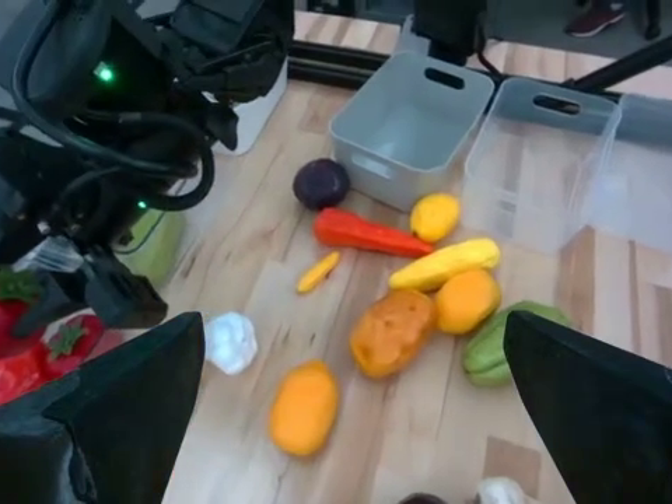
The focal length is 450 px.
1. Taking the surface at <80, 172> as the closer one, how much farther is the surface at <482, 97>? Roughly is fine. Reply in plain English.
Around 32 centimetres, I think.
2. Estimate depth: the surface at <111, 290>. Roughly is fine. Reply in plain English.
It's about 28 centimetres away.
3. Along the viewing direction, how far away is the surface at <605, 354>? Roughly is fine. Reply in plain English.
About 8 centimetres from the camera.
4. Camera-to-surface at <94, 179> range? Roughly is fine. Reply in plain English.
Maybe 27 centimetres.
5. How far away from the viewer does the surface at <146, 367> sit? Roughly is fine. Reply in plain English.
It's roughly 8 centimetres from the lens.
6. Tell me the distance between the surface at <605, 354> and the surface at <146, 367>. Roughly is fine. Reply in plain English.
I get 8 centimetres.
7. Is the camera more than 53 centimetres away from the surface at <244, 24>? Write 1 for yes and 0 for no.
0
